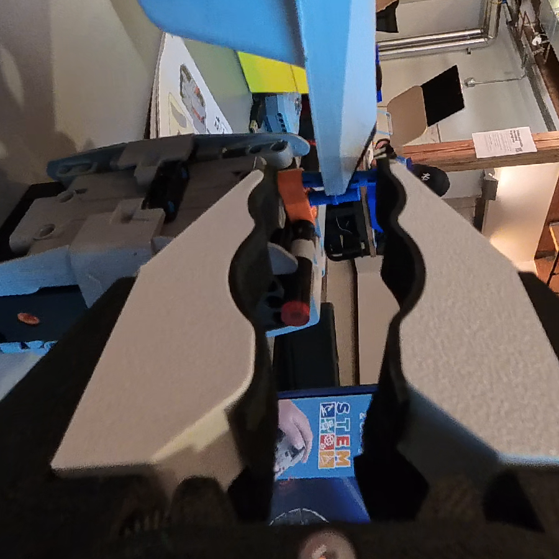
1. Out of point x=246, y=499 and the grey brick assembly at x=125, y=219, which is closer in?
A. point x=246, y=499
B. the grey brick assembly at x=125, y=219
B. the grey brick assembly at x=125, y=219
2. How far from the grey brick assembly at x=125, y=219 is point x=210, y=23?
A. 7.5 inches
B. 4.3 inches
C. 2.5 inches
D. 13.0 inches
C. 2.5 inches
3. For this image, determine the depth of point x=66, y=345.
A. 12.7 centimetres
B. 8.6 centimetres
B. 8.6 centimetres
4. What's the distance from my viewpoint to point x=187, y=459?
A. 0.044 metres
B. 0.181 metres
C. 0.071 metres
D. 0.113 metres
C. 0.071 metres
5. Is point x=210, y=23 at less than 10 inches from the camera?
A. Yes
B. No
A. Yes
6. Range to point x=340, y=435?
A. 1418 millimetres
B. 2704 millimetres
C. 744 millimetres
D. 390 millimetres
D. 390 millimetres
